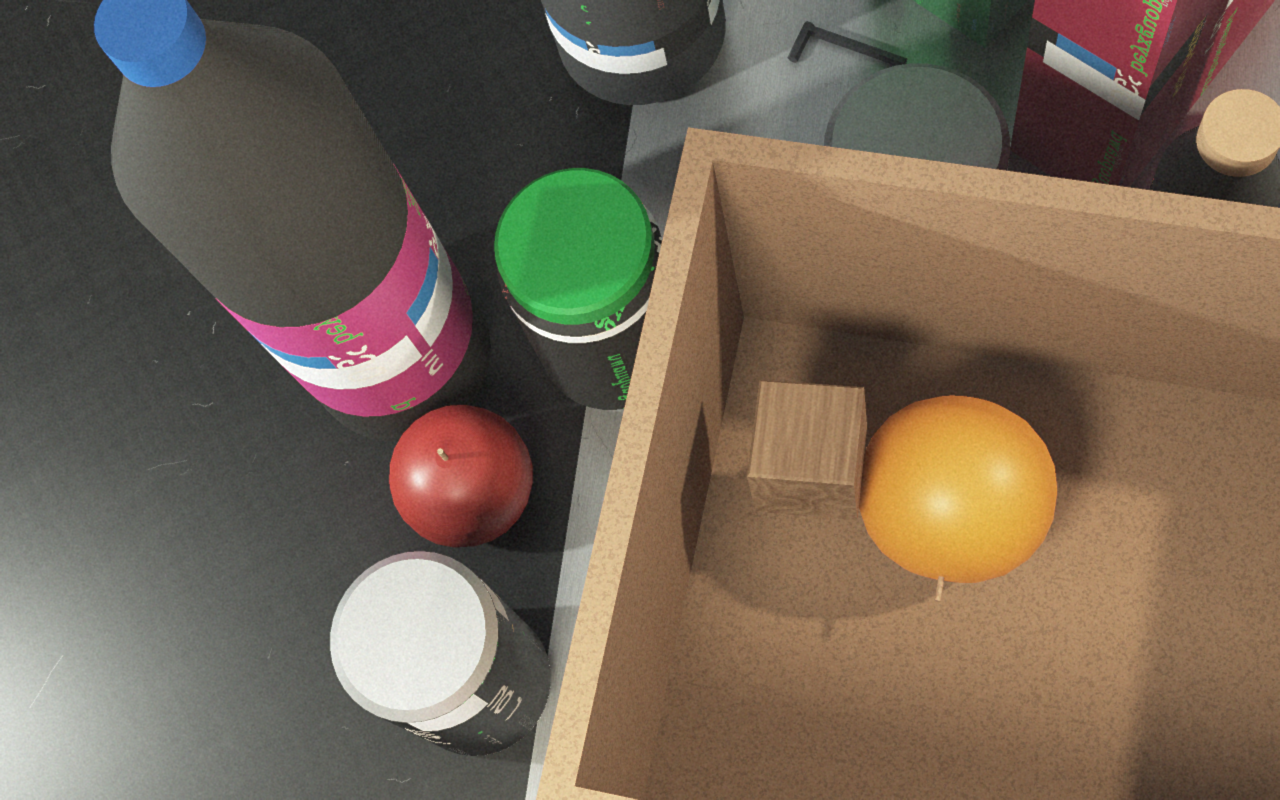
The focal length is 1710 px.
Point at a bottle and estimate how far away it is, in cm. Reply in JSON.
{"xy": [290, 212], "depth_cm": 58.6}
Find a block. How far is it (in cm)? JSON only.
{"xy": [808, 449], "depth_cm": 67.8}
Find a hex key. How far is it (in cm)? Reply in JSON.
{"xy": [841, 42], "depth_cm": 83.7}
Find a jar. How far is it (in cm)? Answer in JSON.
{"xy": [580, 278], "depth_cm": 68.5}
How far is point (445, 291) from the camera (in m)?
0.730
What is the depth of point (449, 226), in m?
0.840
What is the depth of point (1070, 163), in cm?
78.1
